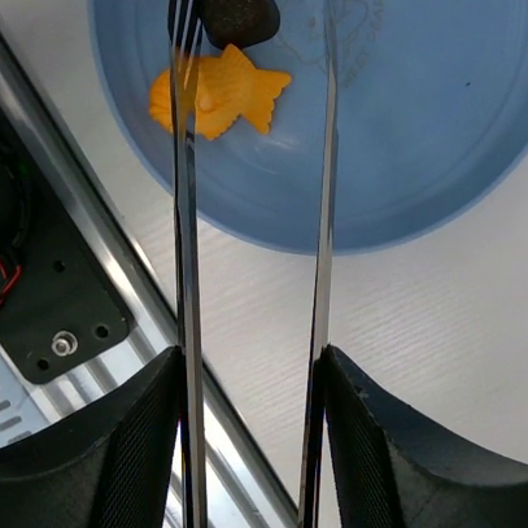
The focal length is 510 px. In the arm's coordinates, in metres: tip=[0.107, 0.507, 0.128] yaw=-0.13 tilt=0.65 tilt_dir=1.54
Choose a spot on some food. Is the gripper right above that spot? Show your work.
Food: pixel (235, 88)
Spot straight below the gripper: (269, 273)
Gap right in the picture ≈ -0.014 m
Gap up in the picture ≈ 0.087 m
Picture right, in the arm's axes = (cos(yaw), sin(yaw)) = (cos(-0.13), sin(-0.13)) = (0.992, -0.130)
Picture up, in the arm's axes = (-sin(yaw), cos(yaw)) = (0.130, 0.992)
Move = gap right · picture right + gap up · picture up = -0.014 · (0.992, -0.130) + 0.087 · (0.130, 0.992) = (-0.003, 0.088) m
New position = tip + move = (0.107, 0.507) + (-0.003, 0.088) = (0.104, 0.595) m
Distance to move = √((-0.003)² + 0.088²) = 0.088 m
Lined up (within 0.02 m)? 0.088 ≥ 0.02, so no
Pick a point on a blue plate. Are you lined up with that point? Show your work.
Blue plate: pixel (458, 56)
Spot straight below the gripper: (269, 273)
Gap right in the picture ≈ 0.082 m
Gap up in the picture ≈ 0.103 m
Picture right, in the arm's axes = (cos(yaw), sin(yaw)) = (cos(-0.13), sin(-0.13)) = (0.992, -0.130)
Picture up, in the arm's axes = (-sin(yaw), cos(yaw)) = (0.130, 0.992)
Move = gap right · picture right + gap up · picture up = 0.082 · (0.992, -0.130) + 0.103 · (0.130, 0.992) = (0.095, 0.092) m
New position = tip + move = (0.107, 0.507) + (0.095, 0.092) = (0.202, 0.599) m
Distance to move = √(0.095² + 0.092²) = 0.132 m
Lined up (within 0.02 m)? 0.132 ≥ 0.02, so no
